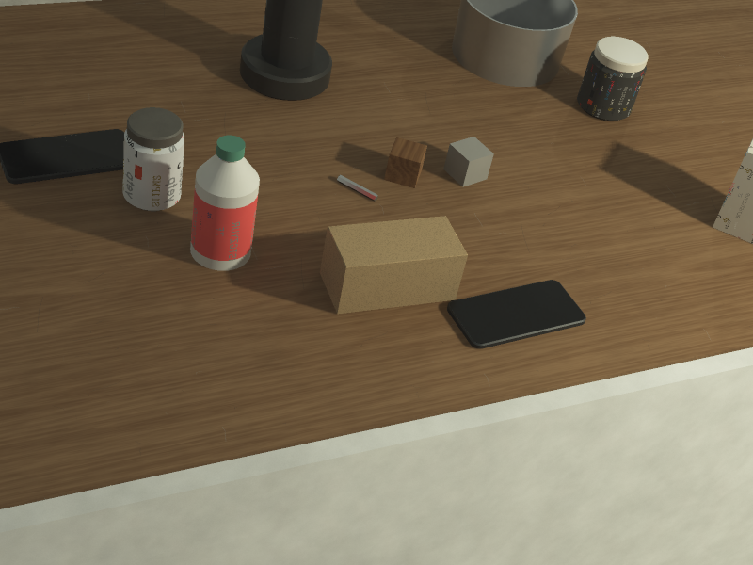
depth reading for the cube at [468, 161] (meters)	1.51
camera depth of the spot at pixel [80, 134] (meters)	1.48
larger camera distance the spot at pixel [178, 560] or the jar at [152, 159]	jar at [152, 159]
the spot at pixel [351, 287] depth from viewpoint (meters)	1.30
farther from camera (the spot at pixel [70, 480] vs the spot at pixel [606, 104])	spot at pixel [606, 104]
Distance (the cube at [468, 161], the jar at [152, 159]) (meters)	0.40
